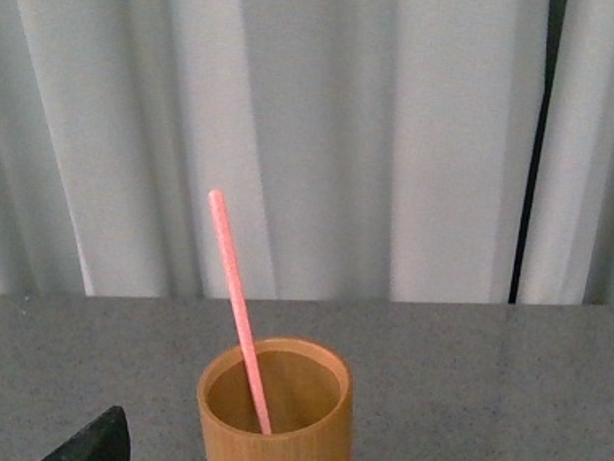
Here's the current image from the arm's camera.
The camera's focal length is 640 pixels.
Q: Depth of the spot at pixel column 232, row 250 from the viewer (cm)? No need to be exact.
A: 35
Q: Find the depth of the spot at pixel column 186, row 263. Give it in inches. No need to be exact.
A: 27
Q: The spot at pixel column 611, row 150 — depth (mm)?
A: 573
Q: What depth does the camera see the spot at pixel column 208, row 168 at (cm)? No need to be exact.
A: 60
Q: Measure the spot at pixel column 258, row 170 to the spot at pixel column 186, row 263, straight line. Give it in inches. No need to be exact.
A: 6
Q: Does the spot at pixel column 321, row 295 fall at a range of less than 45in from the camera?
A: yes
